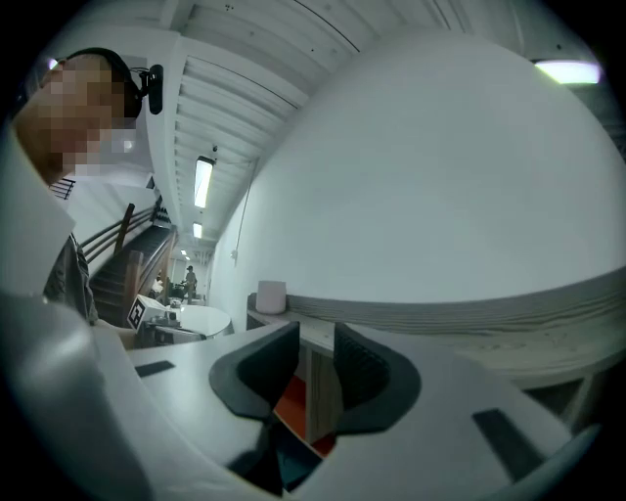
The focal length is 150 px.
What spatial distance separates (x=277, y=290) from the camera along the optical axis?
0.399 metres

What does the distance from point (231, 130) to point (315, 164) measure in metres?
1.509

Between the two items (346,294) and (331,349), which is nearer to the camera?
(331,349)

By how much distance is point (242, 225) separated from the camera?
1.416 meters

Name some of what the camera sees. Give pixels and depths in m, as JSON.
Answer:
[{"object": "cup", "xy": [272, 297], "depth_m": 0.386}]

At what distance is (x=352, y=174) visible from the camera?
39.9 centimetres

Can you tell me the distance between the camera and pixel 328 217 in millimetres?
445

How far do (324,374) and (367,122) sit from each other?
0.672m

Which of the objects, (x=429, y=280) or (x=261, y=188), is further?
(x=261, y=188)

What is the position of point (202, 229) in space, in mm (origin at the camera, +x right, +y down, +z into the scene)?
(-3281, -568, 3726)

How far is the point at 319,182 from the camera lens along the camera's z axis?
0.525 metres

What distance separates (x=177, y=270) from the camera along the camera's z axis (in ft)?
13.834

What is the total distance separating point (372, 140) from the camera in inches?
14.25

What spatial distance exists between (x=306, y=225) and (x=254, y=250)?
554 mm

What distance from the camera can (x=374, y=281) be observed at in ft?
0.952

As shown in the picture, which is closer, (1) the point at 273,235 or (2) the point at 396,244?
(2) the point at 396,244

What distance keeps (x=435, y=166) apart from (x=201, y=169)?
203.5cm

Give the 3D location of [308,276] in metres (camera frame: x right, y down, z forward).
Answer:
(-0.019, 0.087, 0.457)
